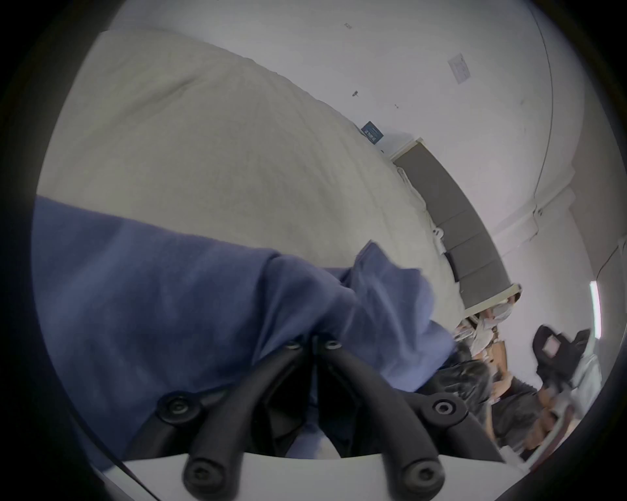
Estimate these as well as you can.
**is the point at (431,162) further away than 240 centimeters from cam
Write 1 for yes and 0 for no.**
0

